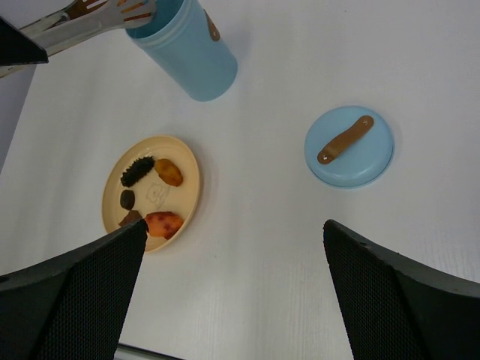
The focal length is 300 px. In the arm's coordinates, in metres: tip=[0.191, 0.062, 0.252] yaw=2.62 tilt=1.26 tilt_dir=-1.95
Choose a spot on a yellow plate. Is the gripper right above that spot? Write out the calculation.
Yellow plate: pixel (155, 195)
Spot straight below the gripper: (318, 262)
Offset right in the picture ~ -0.257 m
Offset up in the picture ~ 0.119 m
Picture right, in the arm's axes = (cos(yaw), sin(yaw)) = (cos(2.62), sin(2.62)) = (-0.867, 0.498)
Picture up, in the arm's axes = (-sin(yaw), cos(yaw)) = (-0.498, -0.867)
Move = offset right * picture right + offset up * picture up = -0.257 * (-0.867, 0.498) + 0.119 * (-0.498, -0.867) = (0.164, -0.231) m
Target = tip + move = (0.191, 0.062) + (0.164, -0.231) = (0.355, -0.169) m
Length of the move = sqrt(0.164**2 + (-0.231)**2) = 0.283 m
Lined up (within 0.02 m)? 0.283 >= 0.02, so no
